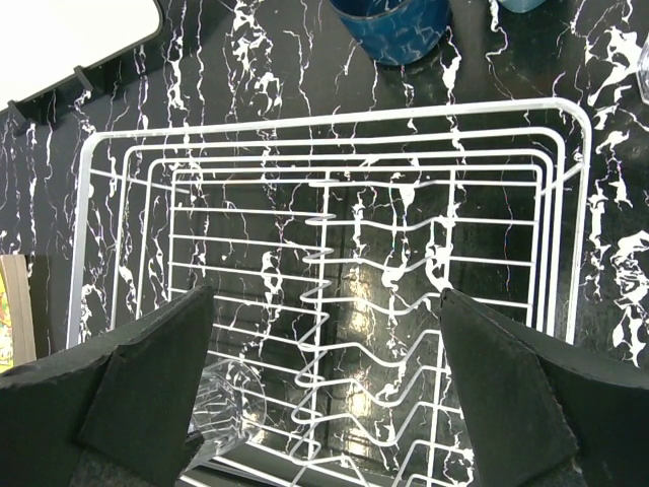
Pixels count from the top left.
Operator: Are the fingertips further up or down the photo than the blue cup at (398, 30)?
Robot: Down
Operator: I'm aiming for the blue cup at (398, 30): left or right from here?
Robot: Right
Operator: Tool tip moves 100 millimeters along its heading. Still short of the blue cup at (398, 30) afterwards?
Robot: Yes
